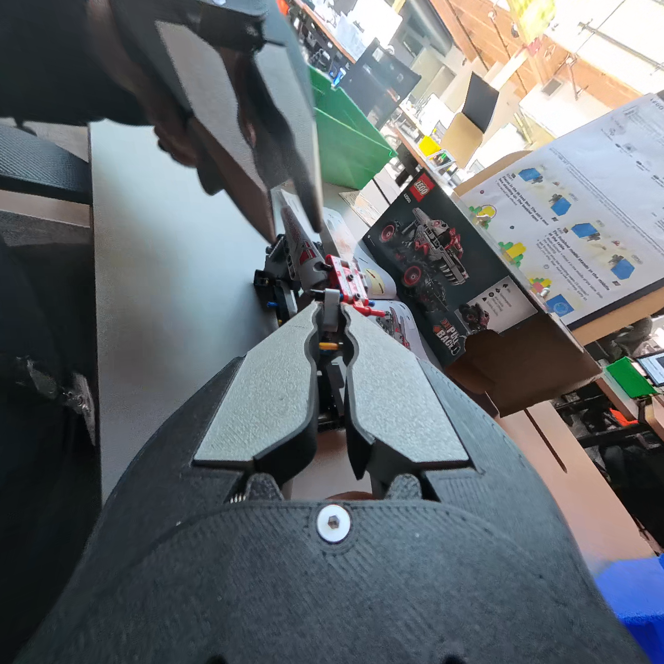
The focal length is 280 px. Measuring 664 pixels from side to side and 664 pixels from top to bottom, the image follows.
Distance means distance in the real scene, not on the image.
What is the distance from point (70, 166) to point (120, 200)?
0.566ft

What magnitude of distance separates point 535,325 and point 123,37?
416 mm

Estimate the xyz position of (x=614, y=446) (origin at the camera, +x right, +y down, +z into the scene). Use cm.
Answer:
(180.5, 73.6, 178.3)

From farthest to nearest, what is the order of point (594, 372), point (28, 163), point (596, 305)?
point (596, 305), point (594, 372), point (28, 163)

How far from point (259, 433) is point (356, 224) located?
19.52 inches

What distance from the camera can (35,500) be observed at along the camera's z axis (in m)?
0.153

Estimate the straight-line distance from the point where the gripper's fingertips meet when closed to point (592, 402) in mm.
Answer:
2106

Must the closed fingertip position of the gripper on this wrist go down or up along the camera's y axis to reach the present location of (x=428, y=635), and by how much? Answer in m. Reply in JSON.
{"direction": "down", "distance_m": 0.056}

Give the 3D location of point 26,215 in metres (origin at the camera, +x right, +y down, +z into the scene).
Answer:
(-1.014, -0.387, 0.924)

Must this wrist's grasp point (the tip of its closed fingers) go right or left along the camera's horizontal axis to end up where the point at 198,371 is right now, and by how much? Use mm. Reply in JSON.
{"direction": "left", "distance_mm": 91}

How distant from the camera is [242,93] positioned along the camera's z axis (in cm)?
17.4

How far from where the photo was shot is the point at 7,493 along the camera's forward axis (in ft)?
0.489

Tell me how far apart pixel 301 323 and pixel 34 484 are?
0.183m

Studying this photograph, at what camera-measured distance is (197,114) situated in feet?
0.423

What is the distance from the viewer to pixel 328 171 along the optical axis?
1.667 feet

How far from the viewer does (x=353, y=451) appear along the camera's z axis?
0.077m

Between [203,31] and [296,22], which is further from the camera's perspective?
[296,22]

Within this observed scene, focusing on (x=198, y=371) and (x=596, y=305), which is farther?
(x=596, y=305)

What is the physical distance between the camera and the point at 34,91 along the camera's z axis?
0.616 ft

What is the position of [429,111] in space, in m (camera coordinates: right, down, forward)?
(1.683, -3.805, 4.800)

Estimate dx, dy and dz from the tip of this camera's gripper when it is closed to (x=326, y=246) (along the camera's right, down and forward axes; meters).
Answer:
(-0.004, -0.057, 0.080)

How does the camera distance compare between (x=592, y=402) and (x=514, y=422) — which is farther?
(x=592, y=402)

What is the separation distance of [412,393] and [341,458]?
0.532ft

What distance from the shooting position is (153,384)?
0.171m

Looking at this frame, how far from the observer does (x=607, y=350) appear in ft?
5.347

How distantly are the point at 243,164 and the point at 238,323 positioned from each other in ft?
0.414

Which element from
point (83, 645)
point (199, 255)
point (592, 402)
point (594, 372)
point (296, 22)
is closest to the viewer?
point (83, 645)
